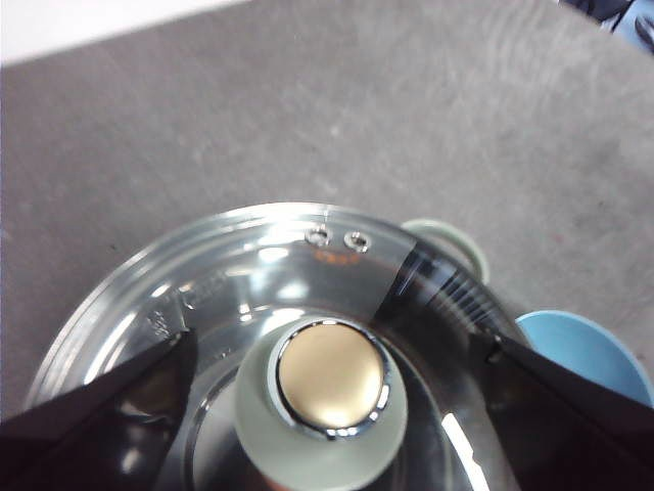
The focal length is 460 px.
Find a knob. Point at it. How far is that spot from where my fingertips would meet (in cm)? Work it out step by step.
Where the fingertips would meet: at (334, 339), depth ≈ 13.3 cm
Knob: at (332, 380), depth ≈ 17.4 cm
Forward = object depth − fingertip depth = 17.4 − 13.3 = 4.1 cm
Right of the fingertips ≈ -0.1 cm
Down from the fingertips ≈ 2.3 cm
Straight-line distance = √(forward² + right² + down²) = √(4.1² + (-0.1)² + 2.3²) = 4.7 cm
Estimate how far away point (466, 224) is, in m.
0.480
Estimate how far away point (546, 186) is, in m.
0.528
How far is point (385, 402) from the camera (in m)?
0.174
